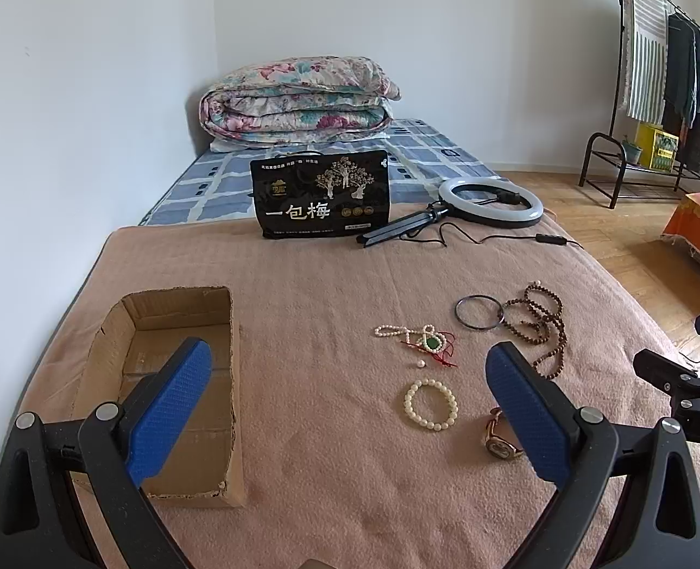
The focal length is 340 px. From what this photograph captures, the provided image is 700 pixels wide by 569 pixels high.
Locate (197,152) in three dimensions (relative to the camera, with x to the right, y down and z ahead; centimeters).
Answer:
(-58.9, -49.3, 112.0)

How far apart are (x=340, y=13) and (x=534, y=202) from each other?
4.246 feet

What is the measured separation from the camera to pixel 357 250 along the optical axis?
56.9cm

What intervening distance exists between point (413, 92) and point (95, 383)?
5.703 ft

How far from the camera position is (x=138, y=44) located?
578mm

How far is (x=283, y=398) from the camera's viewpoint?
1.124 feet

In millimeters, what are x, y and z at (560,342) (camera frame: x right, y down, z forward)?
(278, 85, 379)

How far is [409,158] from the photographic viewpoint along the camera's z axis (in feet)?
3.252

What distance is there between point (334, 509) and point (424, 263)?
15.54 inches

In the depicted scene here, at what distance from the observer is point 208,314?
40.6 centimetres

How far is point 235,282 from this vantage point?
1.643 feet

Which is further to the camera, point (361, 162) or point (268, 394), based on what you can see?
point (361, 162)

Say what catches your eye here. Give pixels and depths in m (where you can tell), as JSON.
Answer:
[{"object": "bangle", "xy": [477, 312]}, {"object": "empty cardboard box", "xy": [201, 429], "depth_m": 0.298}, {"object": "bracelet", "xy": [430, 404]}, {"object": "watch", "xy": [499, 440], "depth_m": 0.285}]

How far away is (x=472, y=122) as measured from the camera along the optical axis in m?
1.615

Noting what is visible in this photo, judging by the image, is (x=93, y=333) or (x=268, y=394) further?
(x=93, y=333)

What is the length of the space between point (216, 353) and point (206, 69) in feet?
4.341

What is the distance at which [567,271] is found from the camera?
0.501 m
